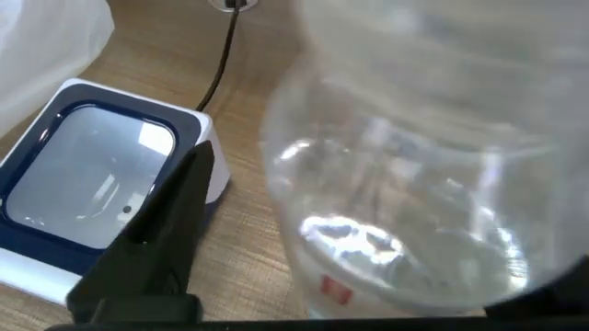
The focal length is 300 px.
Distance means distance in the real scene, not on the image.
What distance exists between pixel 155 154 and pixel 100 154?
0.032 meters

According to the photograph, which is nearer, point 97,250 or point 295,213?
point 97,250

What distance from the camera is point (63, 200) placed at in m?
0.154

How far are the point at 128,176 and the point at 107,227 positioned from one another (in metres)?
0.029

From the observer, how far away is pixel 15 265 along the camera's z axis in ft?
0.434

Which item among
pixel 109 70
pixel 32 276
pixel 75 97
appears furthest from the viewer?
pixel 109 70

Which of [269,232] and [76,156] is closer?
[76,156]

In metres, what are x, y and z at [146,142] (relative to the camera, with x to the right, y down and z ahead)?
(-0.082, -0.012, 0.168)

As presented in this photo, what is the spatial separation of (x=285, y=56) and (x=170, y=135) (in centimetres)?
16.8

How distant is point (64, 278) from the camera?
0.131 metres

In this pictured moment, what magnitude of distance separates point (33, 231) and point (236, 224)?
0.360 feet

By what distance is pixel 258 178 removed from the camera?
9.08 inches

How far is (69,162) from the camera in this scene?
16.4cm

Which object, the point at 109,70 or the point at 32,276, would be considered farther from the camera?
the point at 109,70

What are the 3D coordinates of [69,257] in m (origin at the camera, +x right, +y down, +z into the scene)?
(-0.101, 0.042, 0.134)

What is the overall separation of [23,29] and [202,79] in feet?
0.413

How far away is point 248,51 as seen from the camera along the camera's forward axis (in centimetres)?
30.1

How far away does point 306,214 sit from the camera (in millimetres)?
198

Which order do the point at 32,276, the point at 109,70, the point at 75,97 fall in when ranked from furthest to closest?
the point at 109,70
the point at 75,97
the point at 32,276

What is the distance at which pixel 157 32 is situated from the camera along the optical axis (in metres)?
0.310

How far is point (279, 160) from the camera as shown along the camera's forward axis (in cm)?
23.1

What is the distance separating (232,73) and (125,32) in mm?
122

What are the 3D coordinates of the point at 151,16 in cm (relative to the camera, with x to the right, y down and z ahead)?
(-15.2, -16.0, 32.0)
